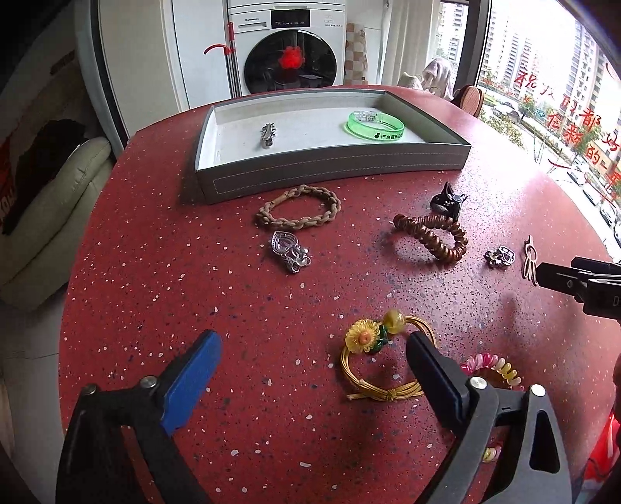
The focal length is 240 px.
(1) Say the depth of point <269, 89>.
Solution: The camera is 39.3 inches from point <269, 89>.
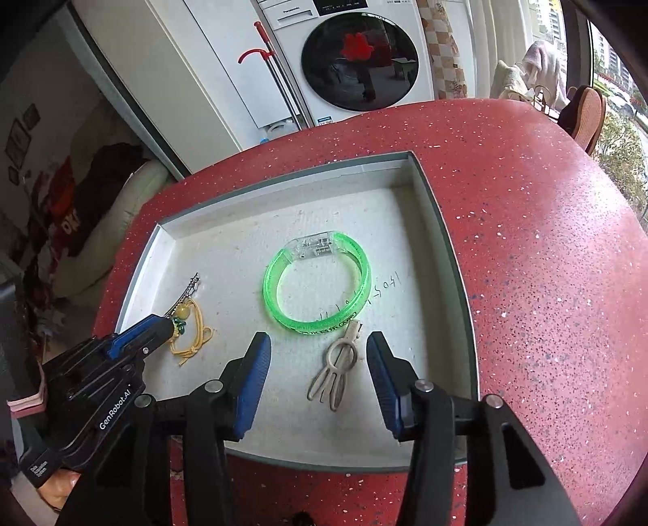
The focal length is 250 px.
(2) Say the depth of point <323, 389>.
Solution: The camera is 5.4 inches from point <323, 389>.
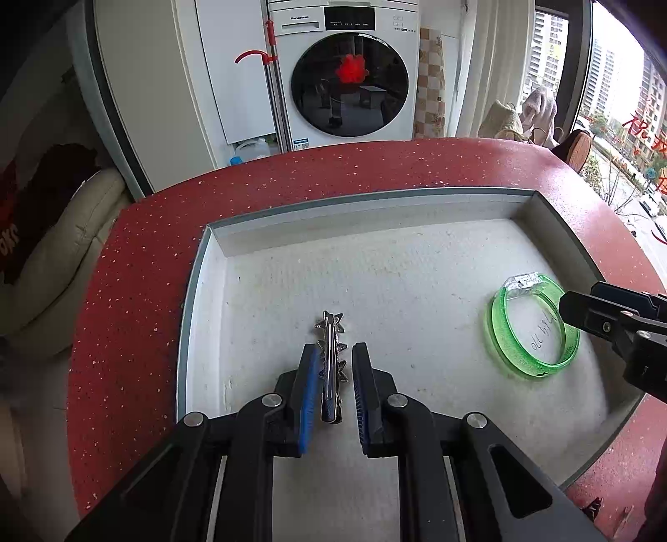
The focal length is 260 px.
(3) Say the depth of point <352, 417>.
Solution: The camera is 4.7 inches from point <352, 417>.
